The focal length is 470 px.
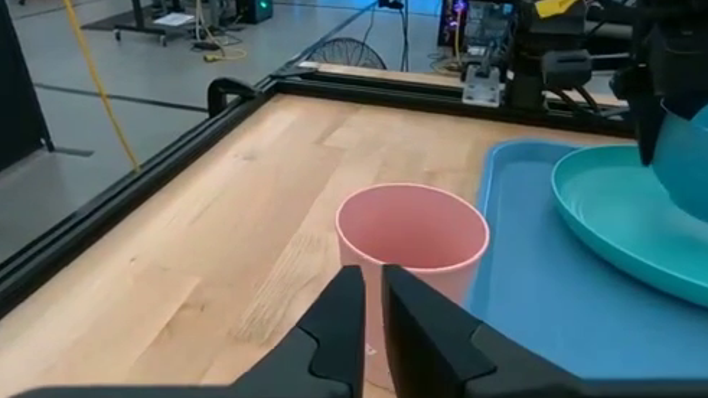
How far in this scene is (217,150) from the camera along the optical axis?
55.1 cm

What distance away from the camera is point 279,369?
61mm

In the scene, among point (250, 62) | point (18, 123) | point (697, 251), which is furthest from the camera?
point (250, 62)

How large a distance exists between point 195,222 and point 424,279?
0.887 feet

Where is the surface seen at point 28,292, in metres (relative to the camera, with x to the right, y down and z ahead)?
(-0.245, 0.070, 0.332)

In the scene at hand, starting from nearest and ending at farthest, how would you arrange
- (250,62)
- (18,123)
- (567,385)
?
1. (567,385)
2. (18,123)
3. (250,62)

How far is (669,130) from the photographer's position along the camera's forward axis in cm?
37.8

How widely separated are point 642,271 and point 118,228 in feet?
1.417

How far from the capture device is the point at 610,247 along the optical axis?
1.220 ft

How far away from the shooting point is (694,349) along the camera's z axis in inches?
12.91

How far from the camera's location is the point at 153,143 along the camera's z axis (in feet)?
8.044

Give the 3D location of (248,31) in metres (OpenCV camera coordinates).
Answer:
(-1.026, -1.628, 4.458)

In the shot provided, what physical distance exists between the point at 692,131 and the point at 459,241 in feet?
0.724

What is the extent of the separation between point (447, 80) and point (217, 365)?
61.4 centimetres

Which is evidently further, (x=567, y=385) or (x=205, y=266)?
(x=205, y=266)

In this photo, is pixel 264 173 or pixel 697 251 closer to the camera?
pixel 697 251

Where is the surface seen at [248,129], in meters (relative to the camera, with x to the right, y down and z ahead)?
(-0.140, -0.092, 0.608)

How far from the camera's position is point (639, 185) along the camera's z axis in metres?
0.501

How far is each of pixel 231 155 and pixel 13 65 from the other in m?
2.156

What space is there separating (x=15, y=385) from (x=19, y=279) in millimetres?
88

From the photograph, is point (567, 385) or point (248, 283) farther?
point (248, 283)

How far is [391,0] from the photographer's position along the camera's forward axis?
1.217 m

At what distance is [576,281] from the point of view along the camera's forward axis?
1.252 ft
